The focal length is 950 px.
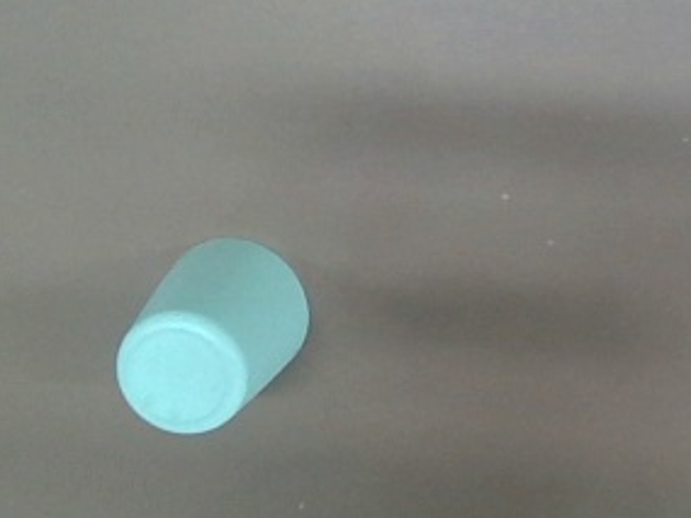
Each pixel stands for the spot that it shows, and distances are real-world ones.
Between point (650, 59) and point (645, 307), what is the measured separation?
12.4 centimetres

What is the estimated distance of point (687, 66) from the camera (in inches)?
16.57

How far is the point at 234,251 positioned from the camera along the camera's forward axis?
0.473 meters

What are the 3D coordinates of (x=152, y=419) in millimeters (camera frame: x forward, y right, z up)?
(426, -81, -69)

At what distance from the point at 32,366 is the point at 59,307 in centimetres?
3.7

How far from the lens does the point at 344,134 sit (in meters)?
0.460

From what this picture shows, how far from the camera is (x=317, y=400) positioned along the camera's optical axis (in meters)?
0.503

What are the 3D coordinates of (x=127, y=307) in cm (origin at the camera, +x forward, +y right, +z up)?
(50.6, -10.9, -2.4)

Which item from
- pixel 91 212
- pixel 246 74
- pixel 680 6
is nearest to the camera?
pixel 680 6

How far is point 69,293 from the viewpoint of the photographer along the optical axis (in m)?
0.509

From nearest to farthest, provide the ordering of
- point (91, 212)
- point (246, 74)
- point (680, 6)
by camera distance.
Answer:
point (680, 6)
point (246, 74)
point (91, 212)

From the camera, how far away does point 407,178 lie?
1.511 ft

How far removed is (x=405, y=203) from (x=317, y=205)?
0.142 feet

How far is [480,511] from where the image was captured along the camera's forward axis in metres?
0.507

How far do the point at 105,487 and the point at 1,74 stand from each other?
224mm

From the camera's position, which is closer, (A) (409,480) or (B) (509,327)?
(B) (509,327)

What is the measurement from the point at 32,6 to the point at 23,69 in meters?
0.031

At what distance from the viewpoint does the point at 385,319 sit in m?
0.484

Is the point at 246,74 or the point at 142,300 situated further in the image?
the point at 142,300

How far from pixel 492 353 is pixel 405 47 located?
0.525 ft

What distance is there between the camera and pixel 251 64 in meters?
0.458

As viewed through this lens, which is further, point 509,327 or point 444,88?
point 509,327

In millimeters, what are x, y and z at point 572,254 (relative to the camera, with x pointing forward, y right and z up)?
(457, 112, 2)
